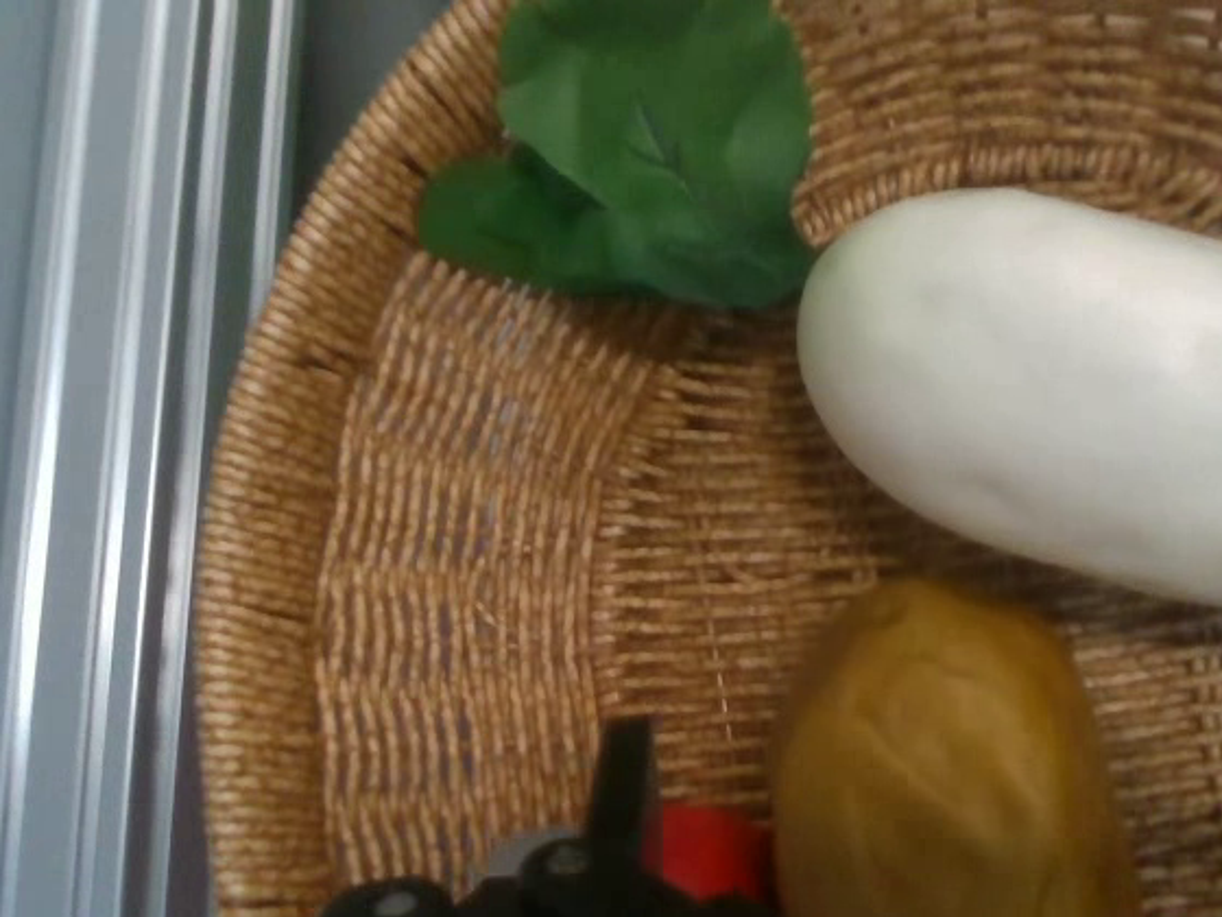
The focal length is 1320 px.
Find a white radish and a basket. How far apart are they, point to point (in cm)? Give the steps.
White radish: at (1092, 418), depth ≈ 20.2 cm
Basket: at (459, 566), depth ≈ 27.3 cm
Difference in the image plane ≈ 11.3 cm
Depth difference = 27.3 − 20.2 = 7.1 cm
Straight-line distance = √(difference in the image plane² + depth difference²) = √(11.3² + 7.1²) = 13.3 cm
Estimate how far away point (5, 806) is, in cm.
40.5
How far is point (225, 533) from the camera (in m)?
0.237
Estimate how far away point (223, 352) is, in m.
0.450
